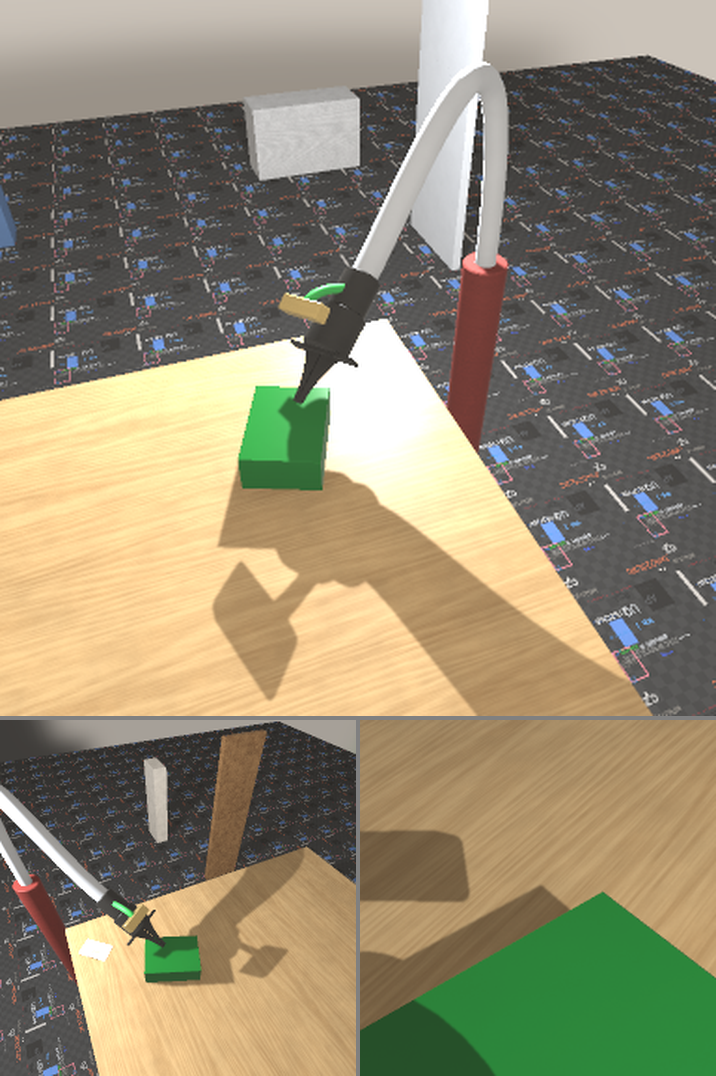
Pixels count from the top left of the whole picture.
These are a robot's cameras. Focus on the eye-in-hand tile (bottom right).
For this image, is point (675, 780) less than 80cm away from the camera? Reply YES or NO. YES
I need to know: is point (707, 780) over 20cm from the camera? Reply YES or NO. YES
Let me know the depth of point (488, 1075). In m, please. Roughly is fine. 0.16m
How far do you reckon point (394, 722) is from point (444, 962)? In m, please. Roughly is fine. 0.32m
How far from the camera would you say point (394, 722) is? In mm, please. 544mm
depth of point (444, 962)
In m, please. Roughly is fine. 0.28m
